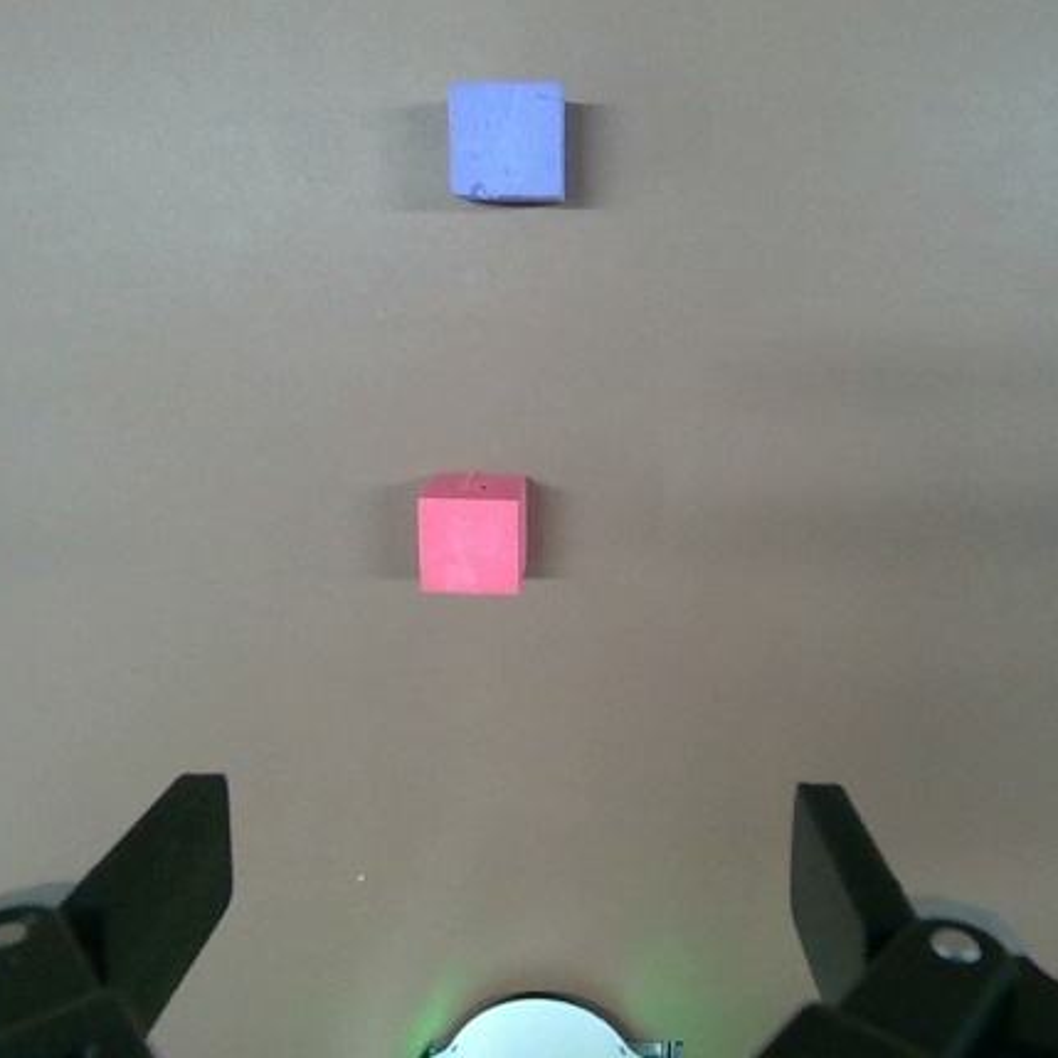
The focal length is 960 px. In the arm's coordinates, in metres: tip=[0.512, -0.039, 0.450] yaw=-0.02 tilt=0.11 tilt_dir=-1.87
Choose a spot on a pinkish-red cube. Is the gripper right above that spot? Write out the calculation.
Pinkish-red cube: at (472, 536)
Where the gripper would land: (577, 437)
Gap right in the picture ≈ -0.062 m
Gap up in the picture ≈ -0.050 m
Picture right, in the arm's axes = (cos(yaw), sin(yaw)) = (cos(-0.02), sin(-0.02)) = (1.000, -0.020)
Picture up, in the arm's axes = (-sin(yaw), cos(yaw)) = (0.020, 1.000)
Move = gap right * picture right + gap up * picture up = -0.062 * (1.000, -0.020) + (-0.050) * (0.020, 1.000) = (-0.063, -0.049) m
Target = tip + move = (0.512, -0.039) + (-0.063, -0.049) = (0.449, -0.088) m
Distance to move = sqrt((-0.063)^2 + (-0.049)^2) = 0.080 m
Lined up (within 0.02 m)? 0.080 >= 0.02, so no
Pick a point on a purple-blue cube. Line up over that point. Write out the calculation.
Purple-blue cube: at (509, 144)
Where the gripper would land: (577, 437)
Gap right in the picture ≈ -0.032 m
Gap up in the picture ≈ 0.171 m
Picture right, in the arm's axes = (cos(yaw), sin(yaw)) = (cos(-0.02), sin(-0.02)) = (1.000, -0.020)
Picture up, in the arm's axes = (-sin(yaw), cos(yaw)) = (0.020, 1.000)
Move = gap right * picture right + gap up * picture up = -0.032 * (1.000, -0.020) + 0.171 * (0.020, 1.000) = (-0.029, 0.172) m
Target = tip + move = (0.512, -0.039) + (-0.029, 0.172) = (0.483, 0.133) m
Distance to move = sqrt((-0.029)^2 + 0.172^2) = 0.174 m
Lined up before the move (within 0.02 m)? 0.174 >= 0.02, so no
